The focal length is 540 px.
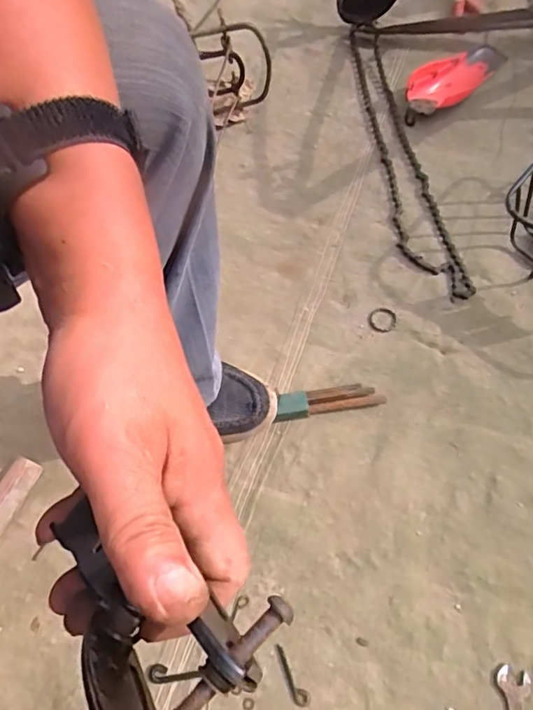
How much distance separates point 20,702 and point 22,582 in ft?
0.394

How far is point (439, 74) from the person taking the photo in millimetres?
806

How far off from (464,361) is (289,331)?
0.744 ft

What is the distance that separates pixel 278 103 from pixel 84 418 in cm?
84.6

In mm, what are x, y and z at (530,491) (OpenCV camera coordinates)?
(302, 157, 615)

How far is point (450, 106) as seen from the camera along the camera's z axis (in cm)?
79.5

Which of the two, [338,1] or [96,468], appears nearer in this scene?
[96,468]

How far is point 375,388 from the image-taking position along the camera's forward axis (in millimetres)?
679

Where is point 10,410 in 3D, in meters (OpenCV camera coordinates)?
(-0.334, 0.073, 0.701)

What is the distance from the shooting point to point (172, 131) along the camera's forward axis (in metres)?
0.328

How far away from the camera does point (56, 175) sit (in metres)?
0.211

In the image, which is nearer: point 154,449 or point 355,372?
point 154,449

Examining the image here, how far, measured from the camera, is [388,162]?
800mm

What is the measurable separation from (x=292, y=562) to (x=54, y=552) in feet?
0.911

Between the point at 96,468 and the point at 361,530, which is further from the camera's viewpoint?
the point at 361,530

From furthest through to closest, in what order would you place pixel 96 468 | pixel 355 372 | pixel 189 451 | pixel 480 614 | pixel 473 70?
pixel 473 70
pixel 355 372
pixel 480 614
pixel 189 451
pixel 96 468

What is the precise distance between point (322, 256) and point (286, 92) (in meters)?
0.331

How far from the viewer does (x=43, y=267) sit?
0.717ft

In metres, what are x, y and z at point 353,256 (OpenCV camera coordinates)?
(0.123, -0.139, 0.759)

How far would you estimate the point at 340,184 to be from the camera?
0.805 metres

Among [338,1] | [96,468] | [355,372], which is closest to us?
[96,468]

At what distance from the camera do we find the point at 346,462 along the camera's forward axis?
65.3 cm

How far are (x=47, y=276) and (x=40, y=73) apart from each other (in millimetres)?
81
